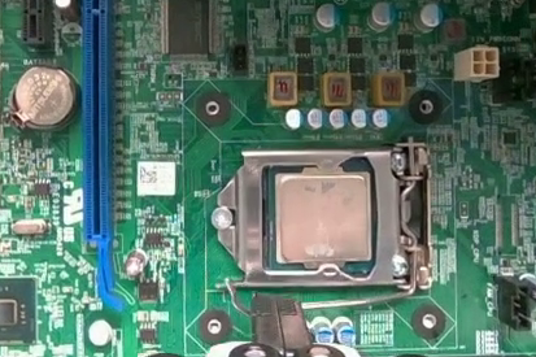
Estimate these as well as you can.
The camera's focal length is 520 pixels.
> For this image, determine the depth of the green motherboard. I need it in millimeters. Leave out the unit.
178
> Quick check: width of the small square silver-topped cpu, in millimeters? Leave out the unit.
32
